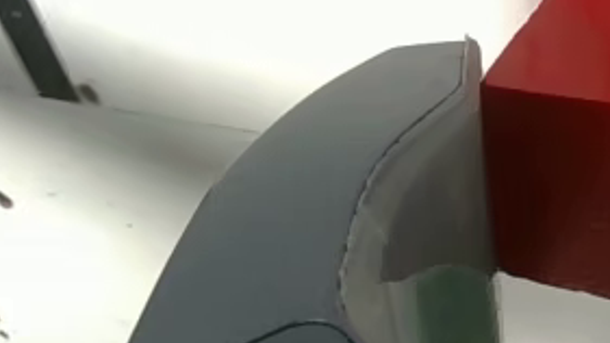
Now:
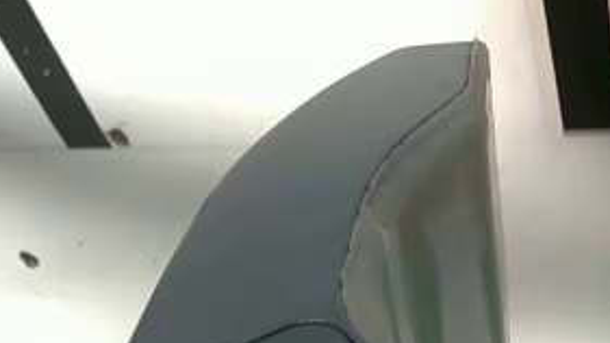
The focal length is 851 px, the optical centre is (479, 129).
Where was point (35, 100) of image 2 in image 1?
[7, 41]
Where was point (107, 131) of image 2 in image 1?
[76, 85]
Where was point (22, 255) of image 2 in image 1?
out of view
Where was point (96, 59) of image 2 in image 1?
[67, 8]
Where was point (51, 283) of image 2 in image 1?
[24, 226]
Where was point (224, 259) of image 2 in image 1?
on the gripper
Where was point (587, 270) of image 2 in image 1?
[575, 326]
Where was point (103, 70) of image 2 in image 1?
[73, 21]
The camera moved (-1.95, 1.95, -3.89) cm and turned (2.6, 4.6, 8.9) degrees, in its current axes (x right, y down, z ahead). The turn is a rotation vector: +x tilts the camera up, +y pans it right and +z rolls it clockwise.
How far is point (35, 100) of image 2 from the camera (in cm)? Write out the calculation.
Same point in image 1: (7, 41)
Lens distortion: small
With the camera's turn undone = (7, 41) rotated by (-2.6, -4.6, -8.9) degrees = (-91, 159)
Shift in x = -91 − 35 = -126 px
Pixels from centre = -91 − 479 = -570 px
Depth = (focal length × move right − pixels from centre × move ahead) ÷ shift = (851 × (-1.95) − (-570) × (-3.89)) ÷ (-126) = (-1659.45 − 2217.3) ÷ (-126) = -3876.75 ÷ (-126) = 30.8 cm
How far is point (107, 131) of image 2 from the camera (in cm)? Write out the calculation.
Same point in image 1: (76, 85)
Lens distortion: small
With the camera's turn undone = (76, 85) rotated by (-2.6, -4.6, -8.9) degrees = (-10, 193)
Shift in x = -10 − 107 = -117 px
Pixels from centre = -10 − 479 = -489 px
Depth = (focal length × move right − pixels from centre × move ahead) ÷ shift = (851 × (-1.95) − (-489) × (-3.89)) ÷ (-117) = (-1659.45 − 1902.21) ÷ (-117) = -3561.66 ÷ (-117) = 30.4 cm
